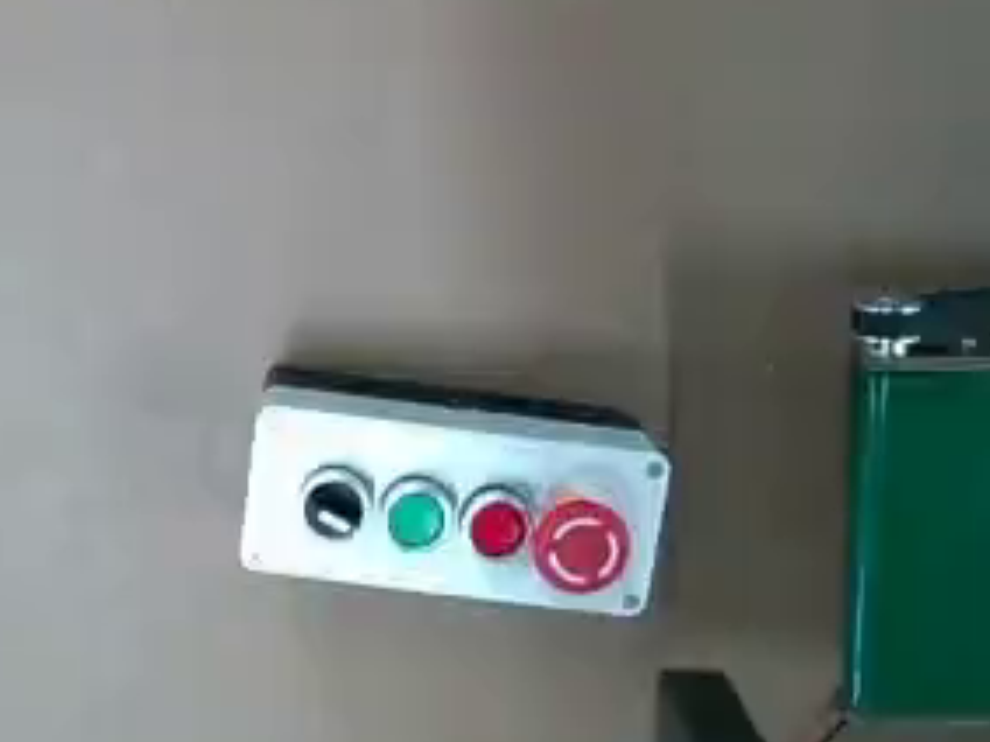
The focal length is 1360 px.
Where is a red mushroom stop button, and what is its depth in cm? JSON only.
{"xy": [585, 544], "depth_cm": 53.9}
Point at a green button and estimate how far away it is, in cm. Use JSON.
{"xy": [414, 512], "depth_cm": 54.6}
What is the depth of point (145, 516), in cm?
62.5
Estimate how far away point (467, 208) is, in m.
0.604
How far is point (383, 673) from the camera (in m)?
0.638
